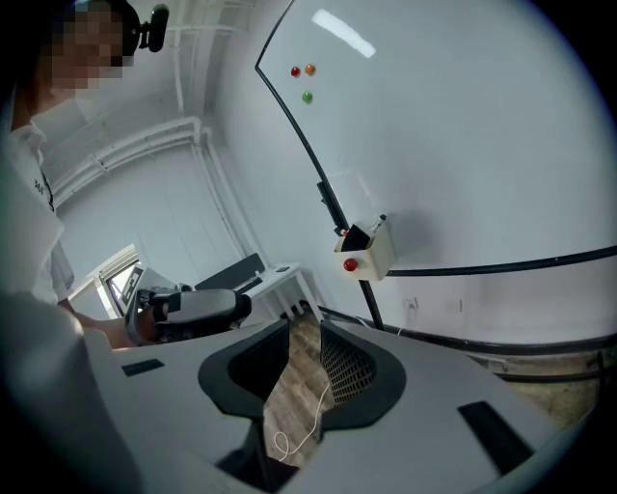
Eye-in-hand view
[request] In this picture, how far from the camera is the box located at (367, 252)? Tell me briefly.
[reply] Looks like 0.287 m.
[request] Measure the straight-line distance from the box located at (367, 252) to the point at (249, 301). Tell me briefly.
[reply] Close to 0.240 m.
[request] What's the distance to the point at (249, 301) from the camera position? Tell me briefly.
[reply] Estimated at 0.148 m.
